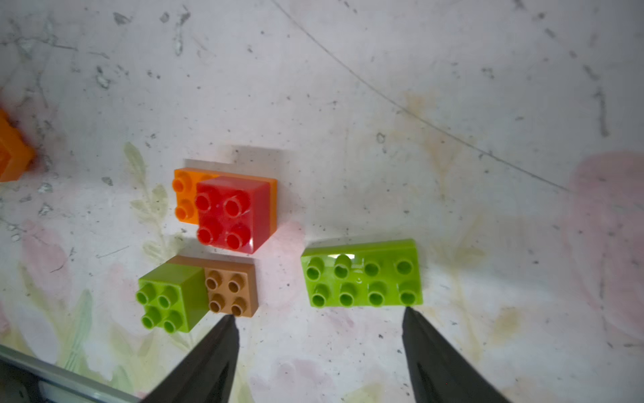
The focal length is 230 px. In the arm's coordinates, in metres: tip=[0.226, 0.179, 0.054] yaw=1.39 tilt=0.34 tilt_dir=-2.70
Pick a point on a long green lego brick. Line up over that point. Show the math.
Long green lego brick: at (365, 274)
Spot straight below the gripper: (332, 282)
Offset right in the picture ≈ 0.018 m
Offset up in the picture ≈ 0.008 m
Picture right, in the arm's axes = (cos(yaw), sin(yaw)) = (cos(1.39), sin(1.39)) = (0.180, 0.984)
Picture up, in the arm's axes = (-sin(yaw), cos(yaw)) = (-0.984, 0.180)
Move = offset right * picture right + offset up * picture up = 0.018 * (0.180, 0.984) + 0.008 * (-0.984, 0.180) = (-0.005, 0.019) m
Goal = tip + move = (0.226, 0.179) + (-0.005, 0.019) = (0.221, 0.198) m
Length of the move = sqrt((-0.005)^2 + 0.019^2) = 0.01965 m
Already lined up (within 0.02 m)? 0.01965 < 0.02, so yes
